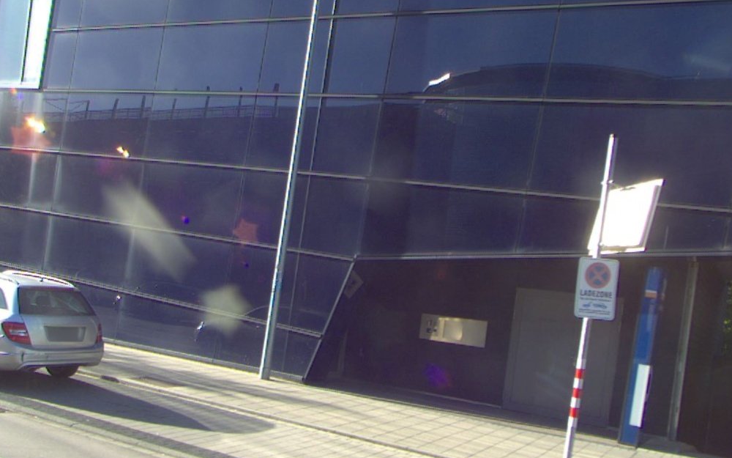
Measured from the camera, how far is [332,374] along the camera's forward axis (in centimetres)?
1403

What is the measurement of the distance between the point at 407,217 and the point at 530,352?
10.6 ft

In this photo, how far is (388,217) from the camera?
40.2 ft

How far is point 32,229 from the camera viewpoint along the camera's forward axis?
650 inches

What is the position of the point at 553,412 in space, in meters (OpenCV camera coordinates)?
(3.20, 3.05, 12.47)

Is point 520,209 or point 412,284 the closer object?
point 520,209

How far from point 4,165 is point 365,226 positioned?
33.0 feet

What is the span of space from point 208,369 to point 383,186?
14.1 feet

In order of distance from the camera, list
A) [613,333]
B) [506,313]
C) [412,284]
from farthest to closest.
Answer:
[412,284] → [506,313] → [613,333]

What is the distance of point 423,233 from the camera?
11.9 meters

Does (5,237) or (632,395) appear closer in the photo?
(632,395)

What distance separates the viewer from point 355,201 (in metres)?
12.6

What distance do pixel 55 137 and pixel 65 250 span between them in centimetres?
260

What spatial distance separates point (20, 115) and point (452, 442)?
13603 mm

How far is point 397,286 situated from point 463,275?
1.34 metres

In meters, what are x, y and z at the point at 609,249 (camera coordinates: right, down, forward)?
(2.57, 0.23, 7.95)

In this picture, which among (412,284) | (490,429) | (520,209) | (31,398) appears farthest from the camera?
(412,284)

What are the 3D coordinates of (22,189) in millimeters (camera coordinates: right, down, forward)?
(-8181, -920, 16808)

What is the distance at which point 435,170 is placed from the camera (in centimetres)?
1196

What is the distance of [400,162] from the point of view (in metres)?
12.3

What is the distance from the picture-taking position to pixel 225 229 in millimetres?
13822

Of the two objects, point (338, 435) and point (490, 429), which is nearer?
point (338, 435)

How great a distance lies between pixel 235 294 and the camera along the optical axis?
13491mm
